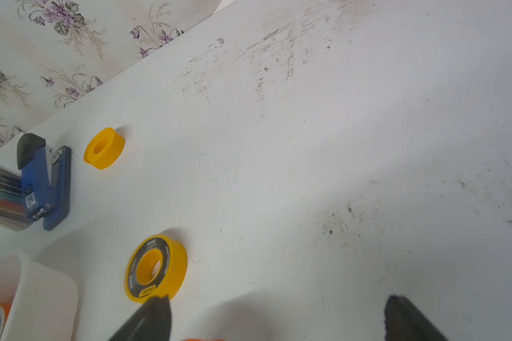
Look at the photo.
Prompt: How far forward of the tool tip is the plain yellow roll @ 104,149, along the tool axis (m)? A rough figure will do.
Response: 0.30 m

Prompt: Would moving the gripper 0.5 m in its pointing direction leave it still before the blue stapler? (yes/no)
Response: no

Prompt: Does the blue stapler lie left or right of the jaws?
Response: left

Prompt: Give the distance from the end effector fingertips to the black-labelled yellow roll @ 156,268. (Unit: m) A rough figure will do.
Response: 0.21 m

Prompt: So is the plain yellow roll @ 104,149 left of the fingers, or right of them?
Response: left

